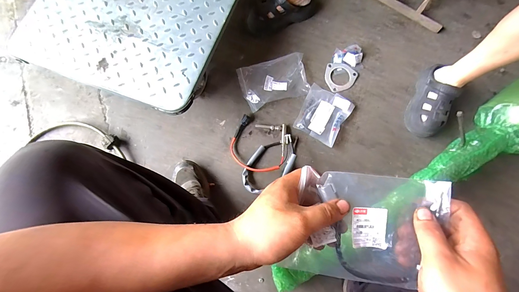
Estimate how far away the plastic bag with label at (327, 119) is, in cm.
79.6
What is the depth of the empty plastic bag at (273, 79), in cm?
81.1
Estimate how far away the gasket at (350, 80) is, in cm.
83.0
